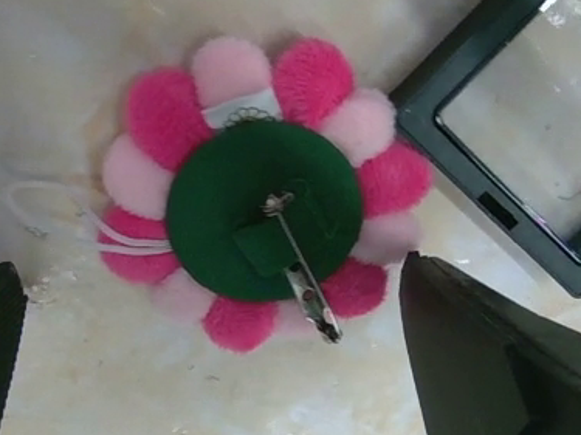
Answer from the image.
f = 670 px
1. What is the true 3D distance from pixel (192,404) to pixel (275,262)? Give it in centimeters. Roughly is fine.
6 centimeters or so.
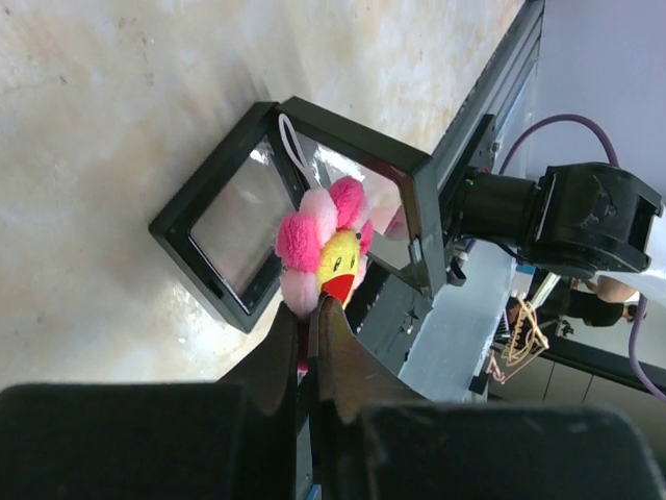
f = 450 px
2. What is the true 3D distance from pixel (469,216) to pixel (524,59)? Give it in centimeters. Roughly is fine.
27 centimeters or so.
